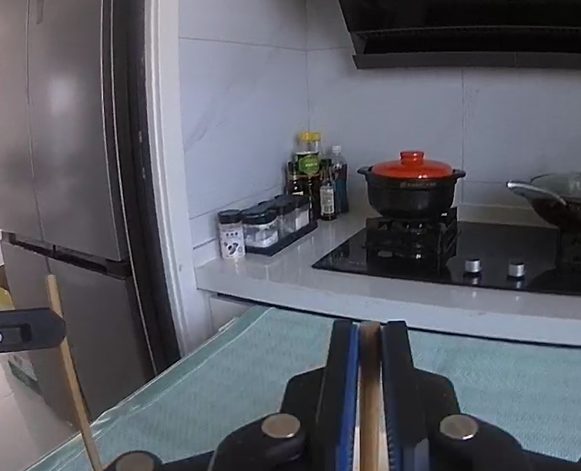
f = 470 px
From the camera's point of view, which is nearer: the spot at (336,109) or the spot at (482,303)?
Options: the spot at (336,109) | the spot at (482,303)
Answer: the spot at (482,303)
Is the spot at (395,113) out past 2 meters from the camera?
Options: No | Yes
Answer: No
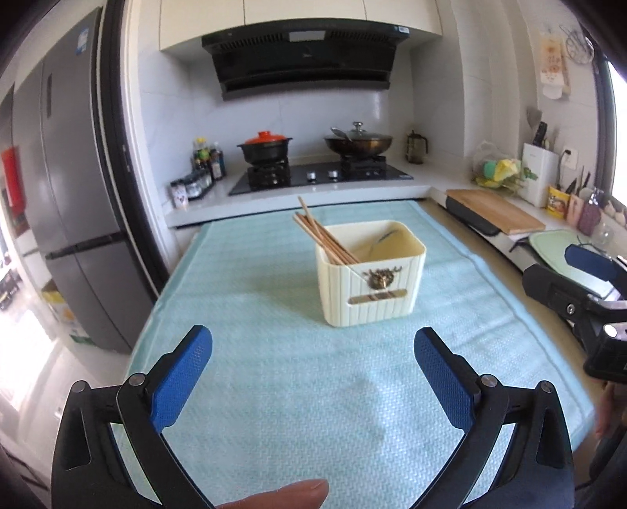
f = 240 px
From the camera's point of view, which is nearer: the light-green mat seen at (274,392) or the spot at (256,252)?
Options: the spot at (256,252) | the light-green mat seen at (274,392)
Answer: the light-green mat seen at (274,392)
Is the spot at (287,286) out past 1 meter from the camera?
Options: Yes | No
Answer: No
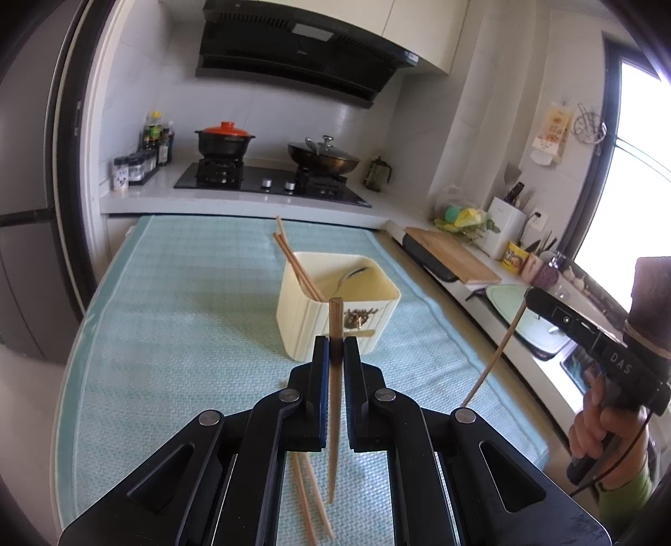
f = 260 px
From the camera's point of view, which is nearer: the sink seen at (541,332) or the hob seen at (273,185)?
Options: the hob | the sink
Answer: the sink
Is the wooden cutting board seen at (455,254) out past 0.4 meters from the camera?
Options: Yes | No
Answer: Yes
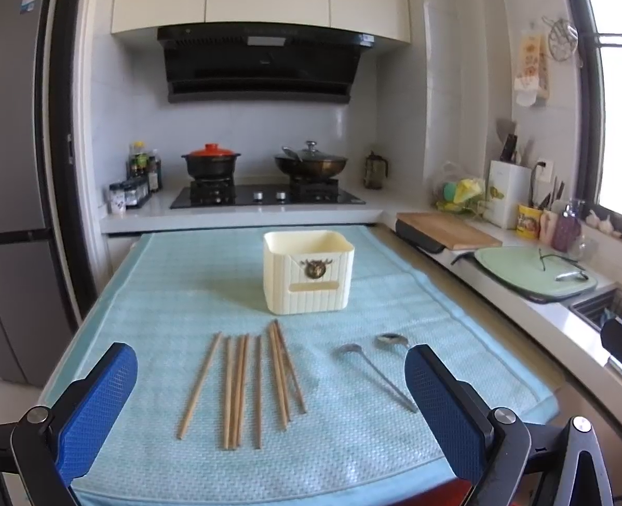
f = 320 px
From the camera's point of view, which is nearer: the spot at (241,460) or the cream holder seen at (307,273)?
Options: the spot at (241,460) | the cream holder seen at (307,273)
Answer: the spot at (241,460)
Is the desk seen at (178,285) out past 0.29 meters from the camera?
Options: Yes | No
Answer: Yes
